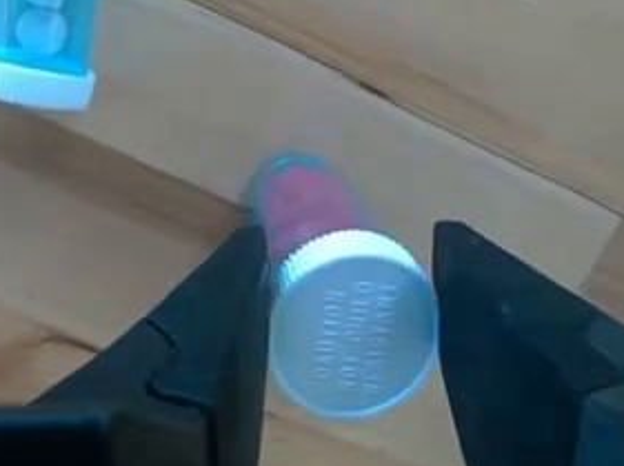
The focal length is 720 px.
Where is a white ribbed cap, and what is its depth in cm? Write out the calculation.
Location: (356, 307)
Endpoints: (354, 231), (354, 418)
Size in pixels = 418 - 231 = 187 px
Real size ≈ 2.6 cm
Distance from the camera = focal length * real size / size in pixels = 720 * 2.6 / 187 = 10.0 cm
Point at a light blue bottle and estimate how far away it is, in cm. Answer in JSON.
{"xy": [21, 52], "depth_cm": 13.9}
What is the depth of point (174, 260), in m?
0.164
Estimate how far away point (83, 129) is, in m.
0.156
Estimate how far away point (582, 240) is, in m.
0.172
